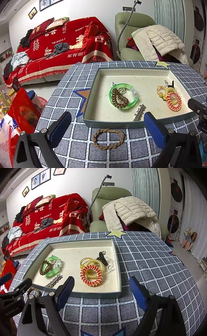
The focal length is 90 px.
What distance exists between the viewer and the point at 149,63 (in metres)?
0.39

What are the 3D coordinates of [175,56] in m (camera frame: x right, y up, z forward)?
(0.636, 0.258, 0.548)

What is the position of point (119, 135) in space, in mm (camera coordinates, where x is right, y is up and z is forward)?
(31, -103, 150)

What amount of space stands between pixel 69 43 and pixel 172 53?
147.7 cm

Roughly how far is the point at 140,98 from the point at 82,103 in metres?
0.16

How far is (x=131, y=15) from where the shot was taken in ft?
1.94

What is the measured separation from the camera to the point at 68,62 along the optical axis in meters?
0.96

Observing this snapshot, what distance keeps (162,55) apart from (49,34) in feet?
6.10

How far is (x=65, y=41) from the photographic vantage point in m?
1.33

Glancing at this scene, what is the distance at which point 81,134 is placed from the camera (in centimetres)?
15.9

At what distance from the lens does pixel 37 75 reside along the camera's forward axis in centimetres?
103.9

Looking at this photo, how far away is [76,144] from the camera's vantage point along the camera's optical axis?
139 millimetres

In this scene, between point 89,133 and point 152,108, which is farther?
point 152,108

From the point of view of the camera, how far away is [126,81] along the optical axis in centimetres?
28.6

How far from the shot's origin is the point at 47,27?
3.870 ft

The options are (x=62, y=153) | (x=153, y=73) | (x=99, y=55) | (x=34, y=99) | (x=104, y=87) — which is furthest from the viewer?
(x=99, y=55)

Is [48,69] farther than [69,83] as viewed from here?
Yes

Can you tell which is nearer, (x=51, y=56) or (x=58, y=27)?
(x=51, y=56)

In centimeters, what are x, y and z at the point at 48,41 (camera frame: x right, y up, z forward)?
(-109.5, 84.6, 132.3)

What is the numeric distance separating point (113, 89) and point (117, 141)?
122mm

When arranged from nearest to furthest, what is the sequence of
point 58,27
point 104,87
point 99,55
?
point 104,87, point 99,55, point 58,27

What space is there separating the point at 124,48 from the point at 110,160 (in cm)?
90.0

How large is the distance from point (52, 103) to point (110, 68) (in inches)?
9.11
